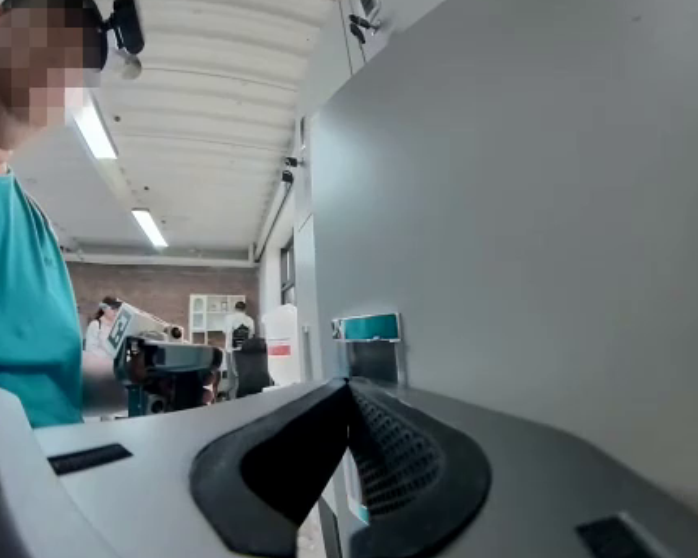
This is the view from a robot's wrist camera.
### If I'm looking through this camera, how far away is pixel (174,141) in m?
1.81

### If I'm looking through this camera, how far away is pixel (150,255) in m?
3.81

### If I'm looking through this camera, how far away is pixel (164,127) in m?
1.61

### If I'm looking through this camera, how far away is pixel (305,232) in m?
0.42

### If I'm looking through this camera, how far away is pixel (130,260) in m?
3.66

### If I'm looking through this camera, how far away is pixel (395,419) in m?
0.08

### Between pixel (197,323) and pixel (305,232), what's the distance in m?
4.80

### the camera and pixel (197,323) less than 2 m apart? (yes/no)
No

